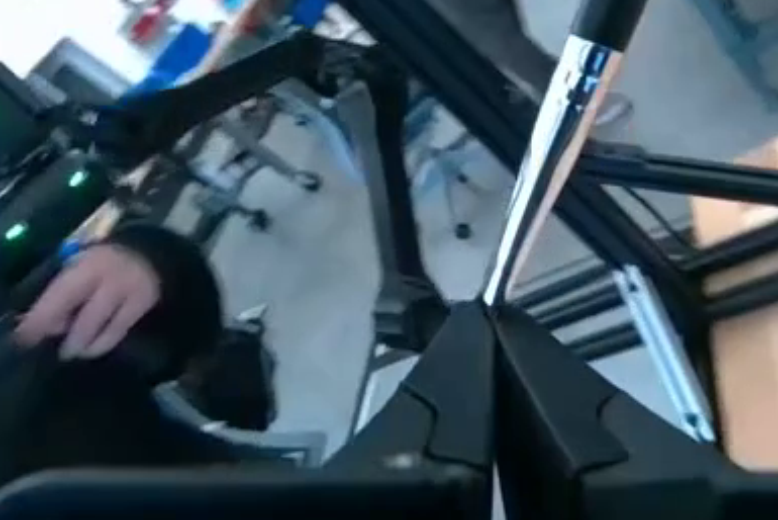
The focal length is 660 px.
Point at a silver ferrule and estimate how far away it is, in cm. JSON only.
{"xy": [589, 61], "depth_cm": 8.5}
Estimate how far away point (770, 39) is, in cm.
169.8
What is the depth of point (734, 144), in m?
1.847
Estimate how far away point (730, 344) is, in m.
0.569
